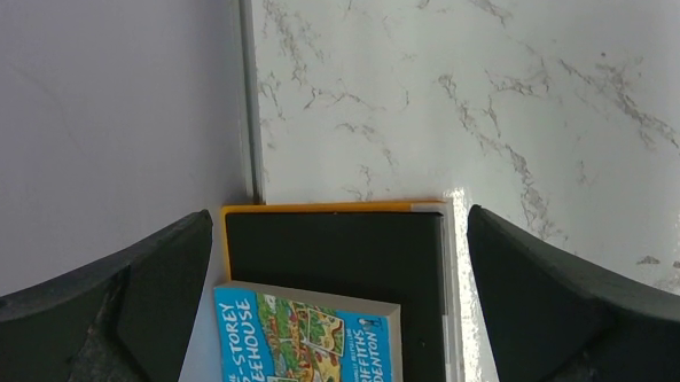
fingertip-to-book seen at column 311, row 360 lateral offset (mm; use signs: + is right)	-28
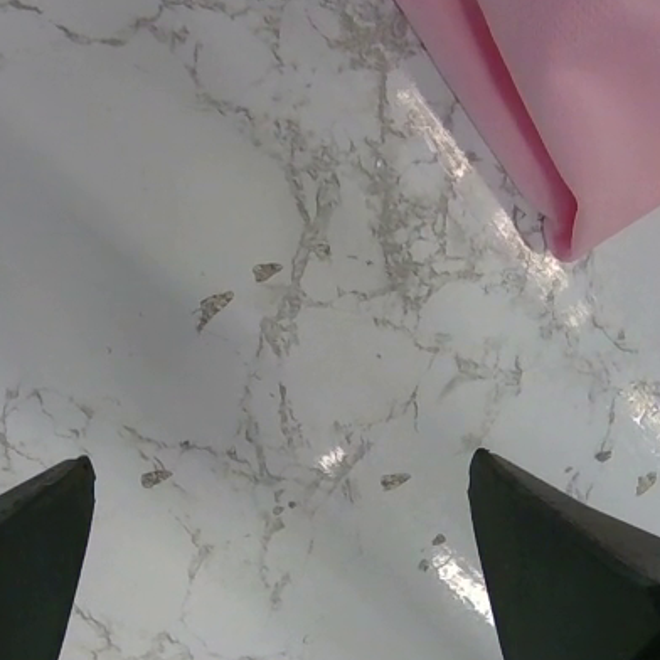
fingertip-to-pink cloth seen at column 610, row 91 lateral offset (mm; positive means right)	89
